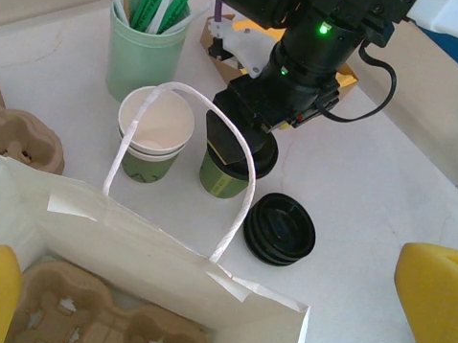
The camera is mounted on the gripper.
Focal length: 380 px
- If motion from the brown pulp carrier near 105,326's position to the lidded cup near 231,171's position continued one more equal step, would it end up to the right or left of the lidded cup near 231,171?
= right
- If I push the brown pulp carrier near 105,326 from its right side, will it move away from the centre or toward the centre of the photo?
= away from the centre
